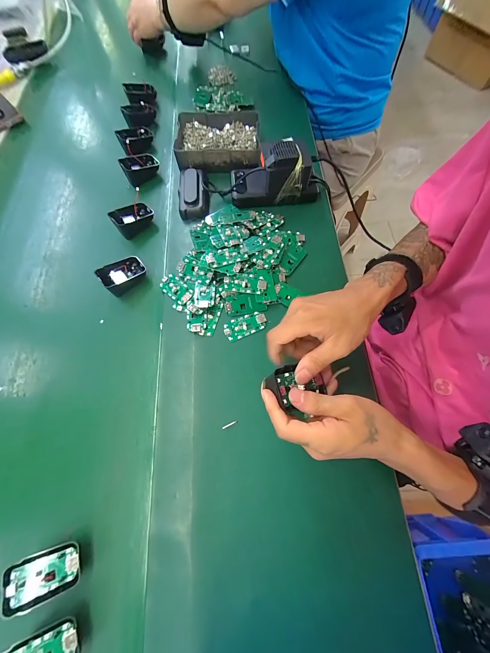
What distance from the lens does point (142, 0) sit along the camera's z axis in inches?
22.32

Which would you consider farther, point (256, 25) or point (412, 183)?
point (412, 183)

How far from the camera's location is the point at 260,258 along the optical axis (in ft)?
1.305

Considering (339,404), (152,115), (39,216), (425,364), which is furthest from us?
(152,115)

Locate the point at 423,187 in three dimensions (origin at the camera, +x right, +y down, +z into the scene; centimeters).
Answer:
(26.6, -20.7, 37.6)

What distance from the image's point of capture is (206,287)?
39.1 centimetres

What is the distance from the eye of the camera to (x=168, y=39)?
0.666m

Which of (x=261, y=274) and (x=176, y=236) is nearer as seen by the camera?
(x=261, y=274)

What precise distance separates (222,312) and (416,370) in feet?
1.010

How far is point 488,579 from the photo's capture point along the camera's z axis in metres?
0.492

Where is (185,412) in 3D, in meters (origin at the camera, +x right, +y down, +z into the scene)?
(-0.080, 0.116, 0.338)

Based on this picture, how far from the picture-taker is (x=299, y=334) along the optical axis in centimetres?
26.7

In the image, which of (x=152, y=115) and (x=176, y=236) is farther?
(x=152, y=115)

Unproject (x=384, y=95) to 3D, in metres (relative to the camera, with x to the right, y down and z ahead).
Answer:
(0.331, -0.553, 0.601)

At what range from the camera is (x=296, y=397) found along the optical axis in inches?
9.91

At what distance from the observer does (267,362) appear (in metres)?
0.377

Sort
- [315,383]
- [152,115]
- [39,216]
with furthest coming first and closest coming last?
[152,115], [39,216], [315,383]

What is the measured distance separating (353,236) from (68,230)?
1.093 metres

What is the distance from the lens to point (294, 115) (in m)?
0.631

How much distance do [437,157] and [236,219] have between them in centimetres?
173.4

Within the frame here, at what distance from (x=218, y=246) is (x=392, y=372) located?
0.344 m

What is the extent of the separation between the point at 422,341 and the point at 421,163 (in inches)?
62.04

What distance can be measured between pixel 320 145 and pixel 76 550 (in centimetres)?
88.6
